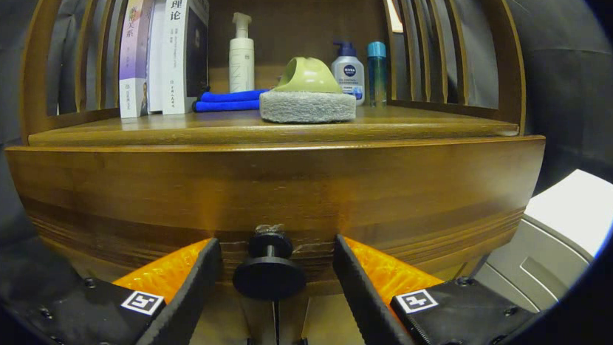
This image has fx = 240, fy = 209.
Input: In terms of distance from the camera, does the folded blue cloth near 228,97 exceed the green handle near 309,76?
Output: Yes
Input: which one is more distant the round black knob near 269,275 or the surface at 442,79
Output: The surface at 442,79
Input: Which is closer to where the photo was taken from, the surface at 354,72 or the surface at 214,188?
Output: The surface at 214,188
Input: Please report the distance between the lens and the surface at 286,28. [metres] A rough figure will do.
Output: 0.43 metres
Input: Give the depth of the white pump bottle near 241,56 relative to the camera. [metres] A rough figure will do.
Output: 0.34 metres
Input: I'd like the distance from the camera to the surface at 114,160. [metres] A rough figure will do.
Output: 0.12 metres
